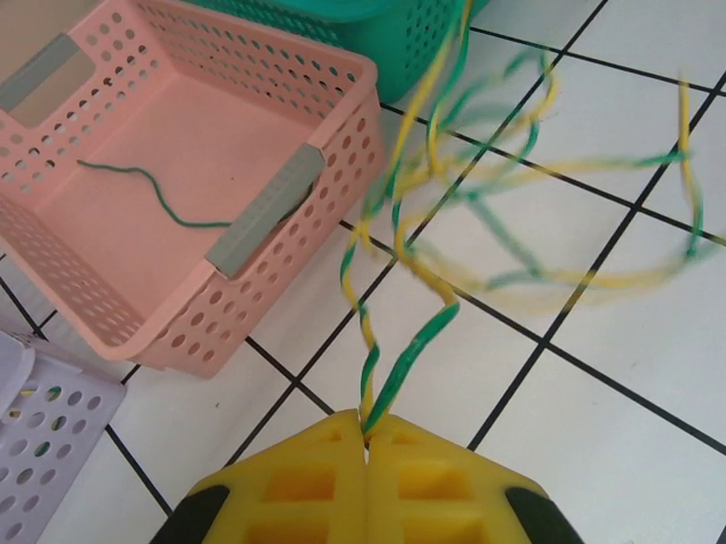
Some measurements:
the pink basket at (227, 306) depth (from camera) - 255 mm
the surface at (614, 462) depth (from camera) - 206 mm
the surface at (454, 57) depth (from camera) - 351 mm
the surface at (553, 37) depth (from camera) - 334 mm
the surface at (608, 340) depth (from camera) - 230 mm
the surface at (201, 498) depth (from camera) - 62 mm
